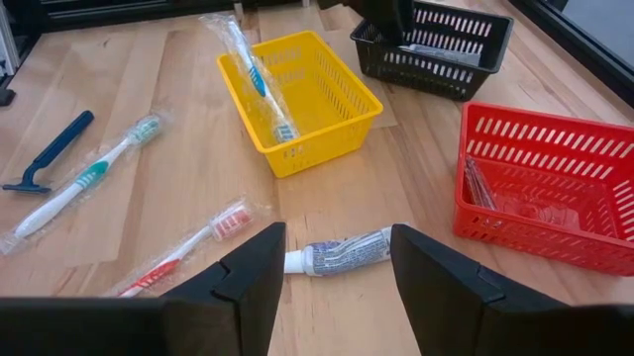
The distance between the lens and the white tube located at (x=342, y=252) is 239 millimetres.
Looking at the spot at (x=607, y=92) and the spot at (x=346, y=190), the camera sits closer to the spot at (x=346, y=190).
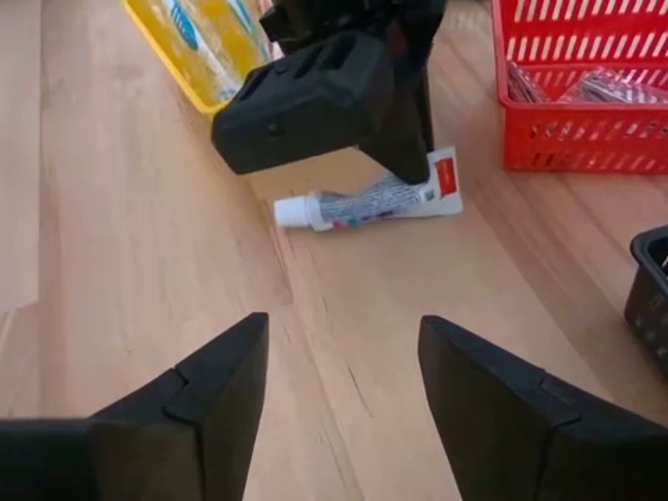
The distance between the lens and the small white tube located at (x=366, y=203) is 235 millimetres.
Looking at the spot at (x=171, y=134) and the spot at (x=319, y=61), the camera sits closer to the spot at (x=319, y=61).
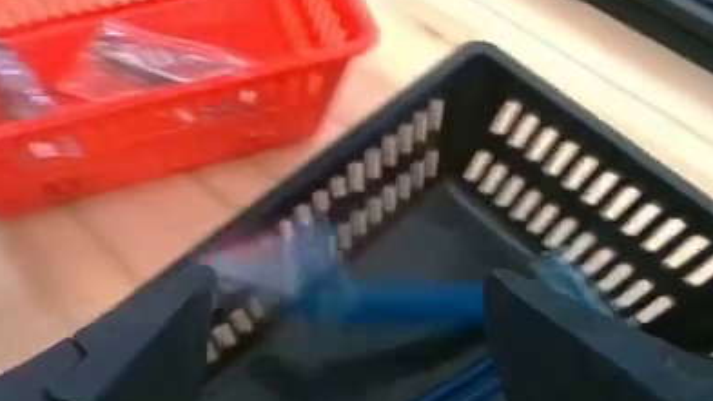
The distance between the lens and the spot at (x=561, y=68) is 254 millimetres.
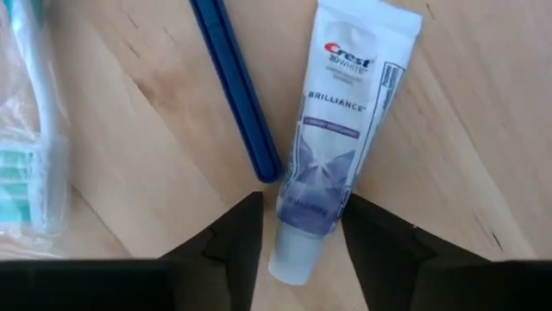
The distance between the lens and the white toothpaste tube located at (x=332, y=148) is 85 millimetres.
